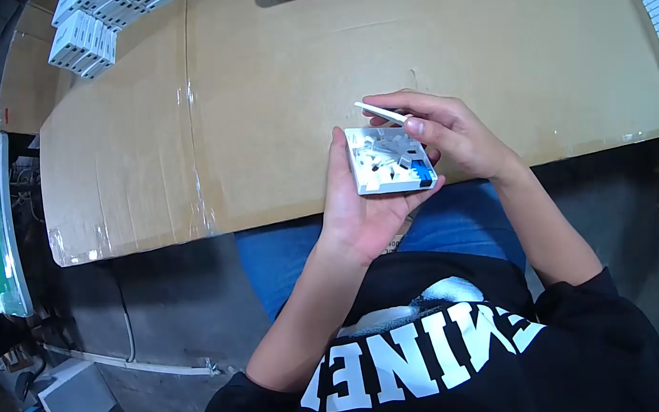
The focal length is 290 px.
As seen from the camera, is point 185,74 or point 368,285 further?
point 185,74

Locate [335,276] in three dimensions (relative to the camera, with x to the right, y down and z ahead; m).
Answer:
(0.006, 0.073, 0.297)

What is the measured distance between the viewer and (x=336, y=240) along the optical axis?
0.945 ft

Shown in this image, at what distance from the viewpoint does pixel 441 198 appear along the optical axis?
475 millimetres

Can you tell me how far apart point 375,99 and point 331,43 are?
186 millimetres

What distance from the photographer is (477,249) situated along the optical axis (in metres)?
0.41

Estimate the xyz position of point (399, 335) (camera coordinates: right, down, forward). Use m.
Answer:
(0.070, 0.136, 0.279)

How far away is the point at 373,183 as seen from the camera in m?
0.29

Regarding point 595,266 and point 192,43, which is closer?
point 595,266

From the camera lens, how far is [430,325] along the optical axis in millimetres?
277

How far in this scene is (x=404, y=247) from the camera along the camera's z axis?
1.565 feet

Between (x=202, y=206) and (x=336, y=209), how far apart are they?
266 mm

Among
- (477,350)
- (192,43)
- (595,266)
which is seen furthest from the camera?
(192,43)

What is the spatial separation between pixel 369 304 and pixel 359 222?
154 millimetres

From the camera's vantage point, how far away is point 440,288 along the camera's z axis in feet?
1.23

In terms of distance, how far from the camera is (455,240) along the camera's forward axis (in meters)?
0.43

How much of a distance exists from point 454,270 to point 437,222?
10.3cm

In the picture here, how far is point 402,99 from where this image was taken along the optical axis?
27.7cm

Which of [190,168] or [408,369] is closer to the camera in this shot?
[408,369]

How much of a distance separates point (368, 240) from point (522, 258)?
0.30 metres

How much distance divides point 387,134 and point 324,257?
159 millimetres

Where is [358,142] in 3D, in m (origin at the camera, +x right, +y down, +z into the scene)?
(0.033, -0.074, 0.332)

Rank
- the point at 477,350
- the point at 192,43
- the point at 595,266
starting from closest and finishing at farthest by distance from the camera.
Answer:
the point at 477,350
the point at 595,266
the point at 192,43
